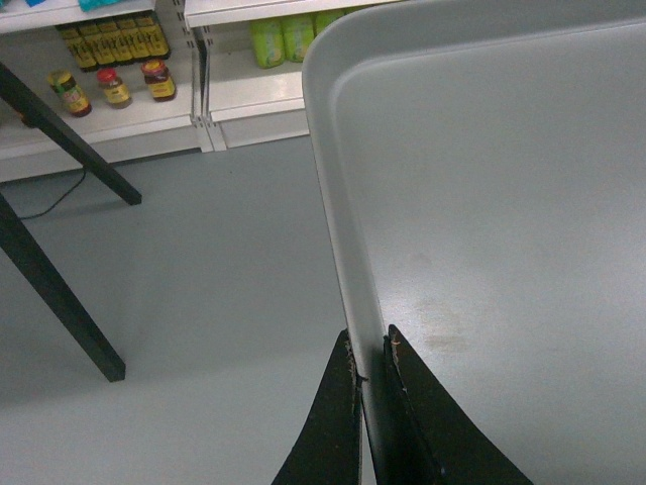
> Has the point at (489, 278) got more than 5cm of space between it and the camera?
yes
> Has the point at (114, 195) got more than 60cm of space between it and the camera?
yes
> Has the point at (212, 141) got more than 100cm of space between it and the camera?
yes
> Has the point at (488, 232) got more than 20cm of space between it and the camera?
no
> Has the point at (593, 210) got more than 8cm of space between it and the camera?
yes
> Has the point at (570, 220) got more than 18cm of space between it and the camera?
no
